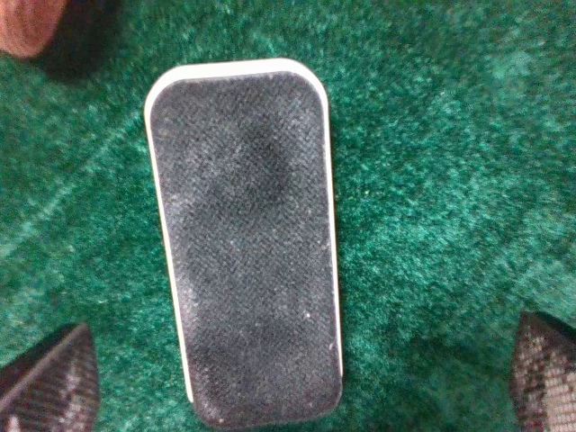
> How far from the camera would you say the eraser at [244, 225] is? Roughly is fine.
17 cm
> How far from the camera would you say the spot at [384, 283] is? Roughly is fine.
22 cm
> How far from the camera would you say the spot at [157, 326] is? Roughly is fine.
21 cm
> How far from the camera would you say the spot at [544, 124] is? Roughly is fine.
21 cm
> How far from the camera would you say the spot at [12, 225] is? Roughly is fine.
20 cm
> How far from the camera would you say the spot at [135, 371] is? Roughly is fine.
22 cm
